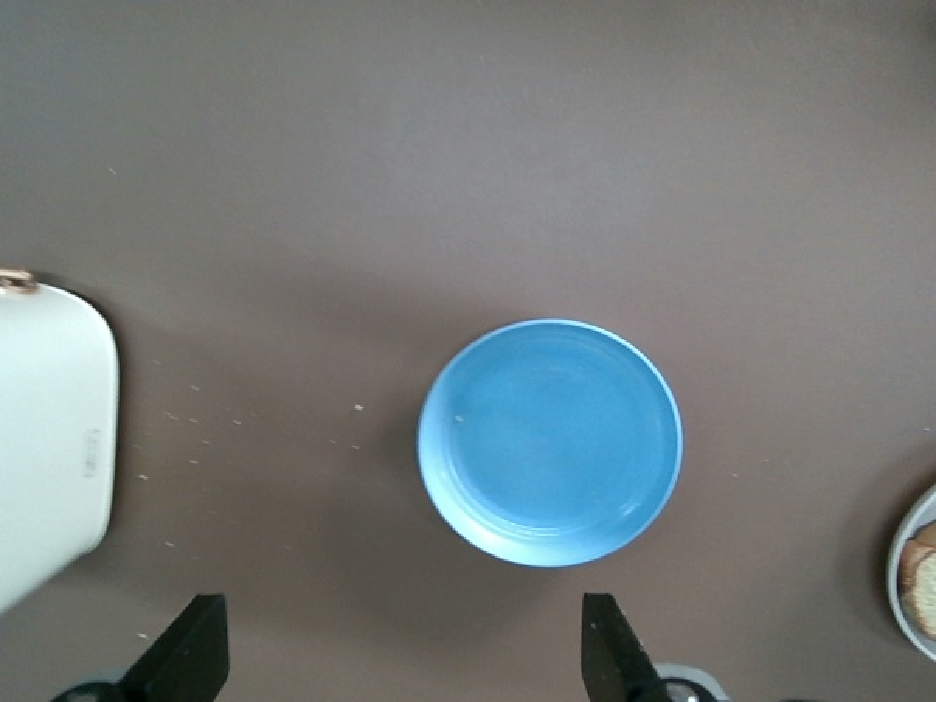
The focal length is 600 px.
Straight-line range from the fingertips to the white toaster @ (30,356): 13.8 inches.
The approach depth from the fingertips to the blue plate @ (551,438) is about 12.2 inches.
Relative to the gripper, the blue plate @ (551,438) is on the right.
